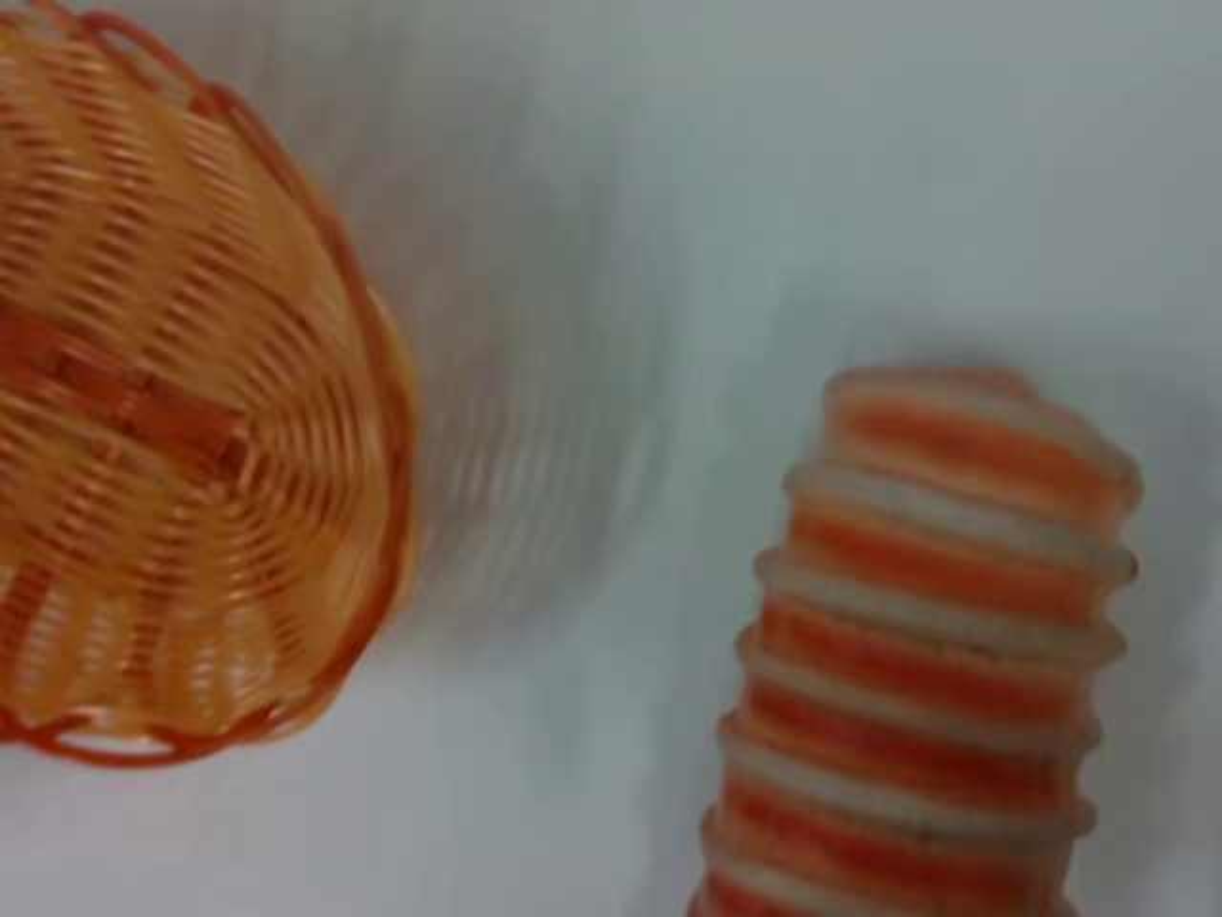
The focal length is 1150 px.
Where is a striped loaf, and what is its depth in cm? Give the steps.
Position in the image: (905, 740)
Edge pixels: (751, 627), (1090, 684)
Size in the image = √((1090 - 751)² + (684 - 627)²) = 344 px
Physical size ≈ 5.5 cm
Distance from the camera = focal length × physical size / size in the image = 1150 × 5.5 / 344 = 18.4 cm
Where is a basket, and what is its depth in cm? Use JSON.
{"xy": [210, 402], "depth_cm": 24.2}
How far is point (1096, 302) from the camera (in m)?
0.215
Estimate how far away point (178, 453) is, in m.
0.244
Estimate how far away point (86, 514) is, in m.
0.247
